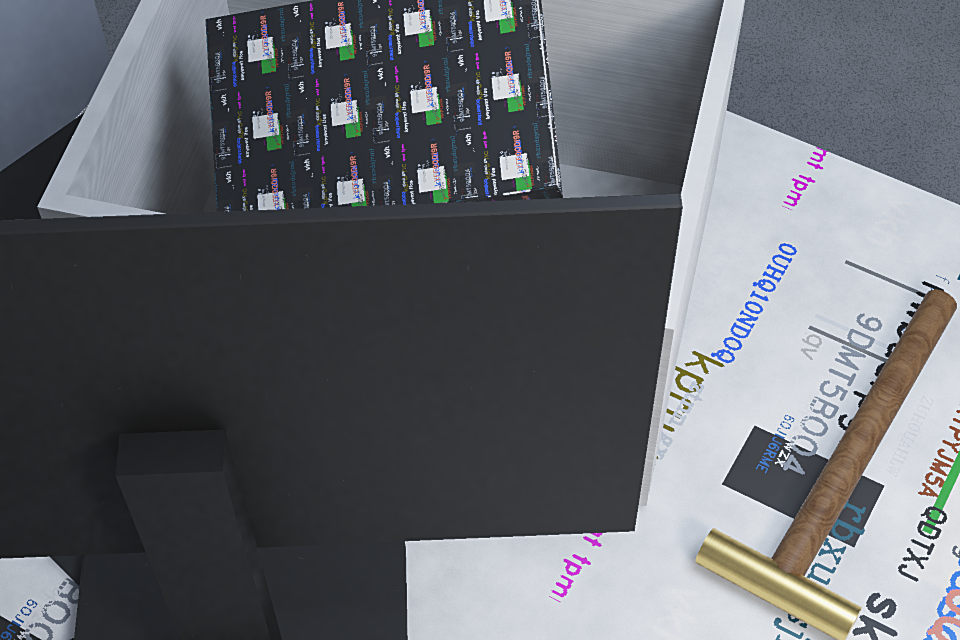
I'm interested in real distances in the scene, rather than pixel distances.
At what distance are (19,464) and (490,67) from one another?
0.39 metres

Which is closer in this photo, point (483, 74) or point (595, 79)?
point (483, 74)

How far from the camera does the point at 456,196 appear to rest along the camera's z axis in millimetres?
1045

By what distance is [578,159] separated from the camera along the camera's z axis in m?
1.30

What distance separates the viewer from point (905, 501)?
45.03 inches

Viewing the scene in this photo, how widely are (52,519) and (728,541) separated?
0.45m

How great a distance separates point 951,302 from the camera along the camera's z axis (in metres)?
1.21

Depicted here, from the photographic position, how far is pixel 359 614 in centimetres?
108.6

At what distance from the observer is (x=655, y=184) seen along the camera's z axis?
1.30 m

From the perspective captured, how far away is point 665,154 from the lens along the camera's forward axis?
1273mm

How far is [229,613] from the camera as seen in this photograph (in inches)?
38.66

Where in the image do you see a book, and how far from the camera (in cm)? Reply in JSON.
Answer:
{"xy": [381, 104], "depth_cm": 106.8}

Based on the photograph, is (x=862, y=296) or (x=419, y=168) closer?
(x=419, y=168)

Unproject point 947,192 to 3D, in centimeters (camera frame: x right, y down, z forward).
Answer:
(60.0, -16.4, 210.1)

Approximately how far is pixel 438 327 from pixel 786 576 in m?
0.41

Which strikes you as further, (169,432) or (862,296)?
(862,296)

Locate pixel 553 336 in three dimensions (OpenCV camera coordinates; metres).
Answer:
(0.036, 0.008, 0.798)

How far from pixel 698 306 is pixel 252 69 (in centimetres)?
38.3
